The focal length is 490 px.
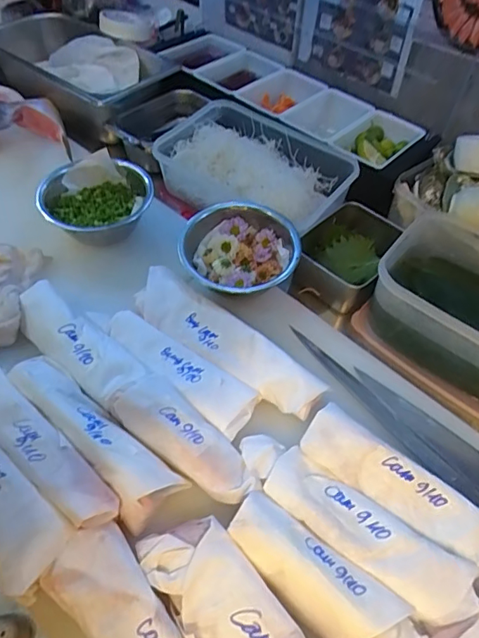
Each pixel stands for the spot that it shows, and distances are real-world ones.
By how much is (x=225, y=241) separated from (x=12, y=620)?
106.3 centimetres

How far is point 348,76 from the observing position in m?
0.789

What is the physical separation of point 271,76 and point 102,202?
1.289 feet

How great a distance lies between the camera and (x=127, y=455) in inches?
16.25

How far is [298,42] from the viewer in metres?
0.811

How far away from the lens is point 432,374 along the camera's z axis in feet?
1.856

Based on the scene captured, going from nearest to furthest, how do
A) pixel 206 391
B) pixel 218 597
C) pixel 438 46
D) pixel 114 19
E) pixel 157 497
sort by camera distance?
pixel 218 597
pixel 157 497
pixel 206 391
pixel 438 46
pixel 114 19

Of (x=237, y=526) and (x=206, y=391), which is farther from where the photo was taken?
(x=206, y=391)

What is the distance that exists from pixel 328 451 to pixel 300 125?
530 mm

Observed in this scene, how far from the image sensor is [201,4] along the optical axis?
889 mm

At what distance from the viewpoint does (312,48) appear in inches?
31.31

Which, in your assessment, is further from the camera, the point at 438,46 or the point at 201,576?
the point at 438,46

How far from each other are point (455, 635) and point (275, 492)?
6.34 inches

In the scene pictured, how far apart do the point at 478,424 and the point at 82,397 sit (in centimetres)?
42.2

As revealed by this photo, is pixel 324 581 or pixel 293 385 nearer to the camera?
pixel 324 581

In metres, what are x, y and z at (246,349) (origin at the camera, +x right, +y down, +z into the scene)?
(0.008, 0.032, 0.510)

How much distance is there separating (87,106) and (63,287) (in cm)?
33.7

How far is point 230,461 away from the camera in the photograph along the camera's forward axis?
1.418 feet

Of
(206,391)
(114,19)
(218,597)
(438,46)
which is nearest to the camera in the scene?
(218,597)

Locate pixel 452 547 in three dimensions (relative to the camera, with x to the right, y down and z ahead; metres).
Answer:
(0.174, 0.187, 0.398)

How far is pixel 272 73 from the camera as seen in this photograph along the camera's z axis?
32.17 inches

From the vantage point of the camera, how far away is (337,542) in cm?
38.7

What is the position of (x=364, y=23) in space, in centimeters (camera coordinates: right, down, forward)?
(18.6, -44.2, 72.7)
